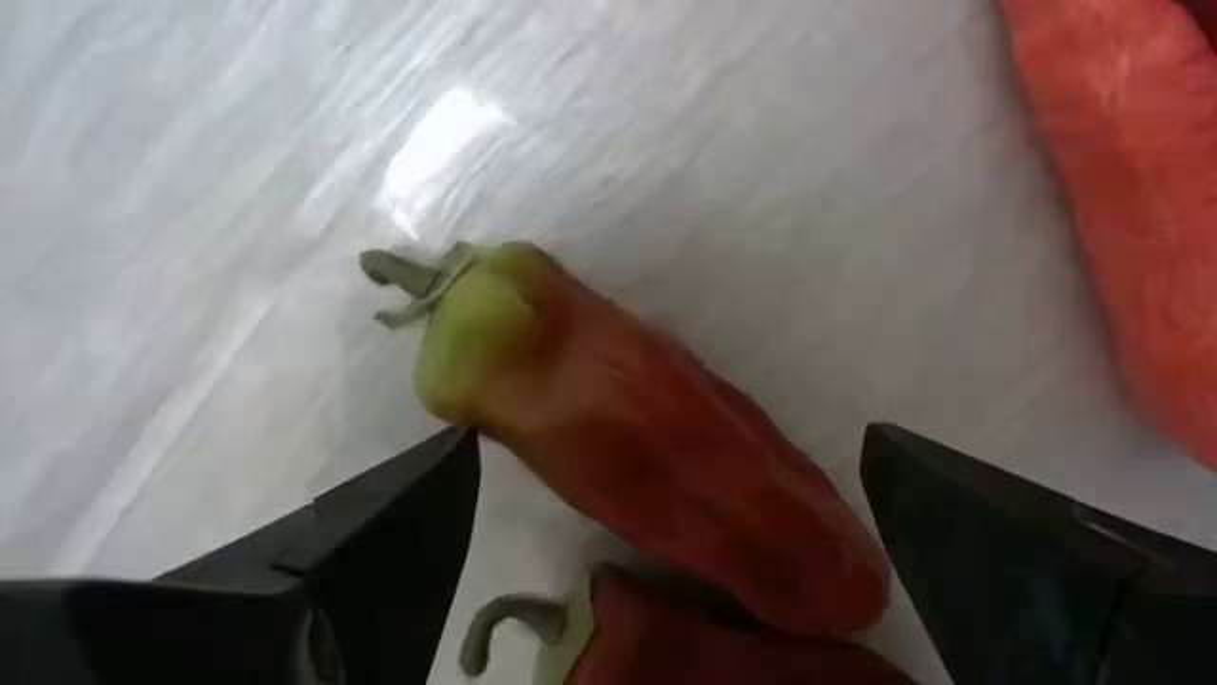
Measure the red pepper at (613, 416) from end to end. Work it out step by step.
Real size ~ 13.2 cm
Opposite edges: (370, 253), (885, 598)
Size in the image = sqrt((885 - 370)**2 + (598 - 253)**2) = 620 px
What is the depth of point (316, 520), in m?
0.07
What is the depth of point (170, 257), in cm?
12.8
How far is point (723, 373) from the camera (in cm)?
14.5
